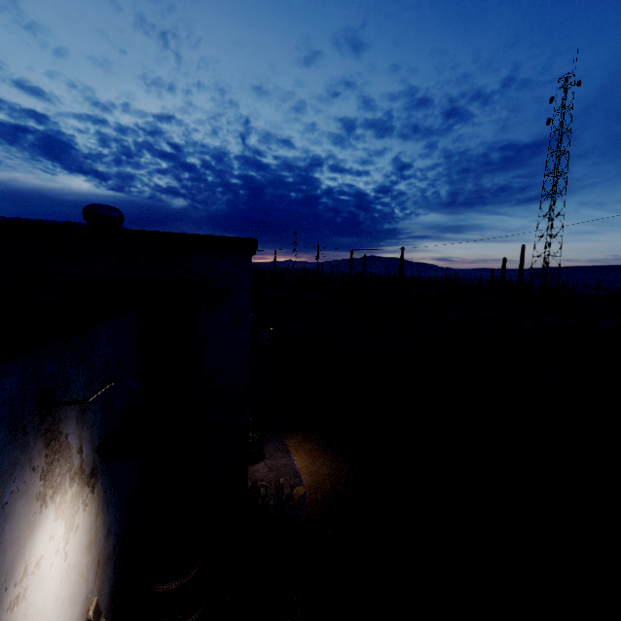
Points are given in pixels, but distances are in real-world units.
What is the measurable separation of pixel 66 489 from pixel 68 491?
43mm

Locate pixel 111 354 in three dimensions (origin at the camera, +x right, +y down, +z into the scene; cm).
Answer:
(-206, 44, 318)

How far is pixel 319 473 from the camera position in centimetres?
718

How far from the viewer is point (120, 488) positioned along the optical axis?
3511mm

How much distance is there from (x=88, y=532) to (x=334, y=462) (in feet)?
19.3

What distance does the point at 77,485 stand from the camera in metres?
2.39

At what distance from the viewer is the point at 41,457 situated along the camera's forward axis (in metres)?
1.89

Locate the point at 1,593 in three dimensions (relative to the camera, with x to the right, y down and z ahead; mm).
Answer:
(-1534, 1391, 1534)

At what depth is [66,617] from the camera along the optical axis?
2.23 m

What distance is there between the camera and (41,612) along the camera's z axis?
6.22 ft

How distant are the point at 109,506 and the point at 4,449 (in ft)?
6.94

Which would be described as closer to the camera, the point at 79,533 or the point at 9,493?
the point at 9,493

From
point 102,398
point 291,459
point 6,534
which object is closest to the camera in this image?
point 6,534

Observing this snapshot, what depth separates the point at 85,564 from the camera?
2549 mm

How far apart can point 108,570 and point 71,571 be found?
1.10 meters

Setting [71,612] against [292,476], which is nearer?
[71,612]

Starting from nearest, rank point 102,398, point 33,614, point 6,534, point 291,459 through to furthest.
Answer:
point 6,534 < point 33,614 < point 102,398 < point 291,459

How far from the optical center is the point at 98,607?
2596mm

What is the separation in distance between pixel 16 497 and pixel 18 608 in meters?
0.62

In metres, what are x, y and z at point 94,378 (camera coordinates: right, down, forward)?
(-1.92, 0.59, 2.74)

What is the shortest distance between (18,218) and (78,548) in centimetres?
804

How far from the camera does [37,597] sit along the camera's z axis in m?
1.85

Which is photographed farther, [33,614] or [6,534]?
[33,614]
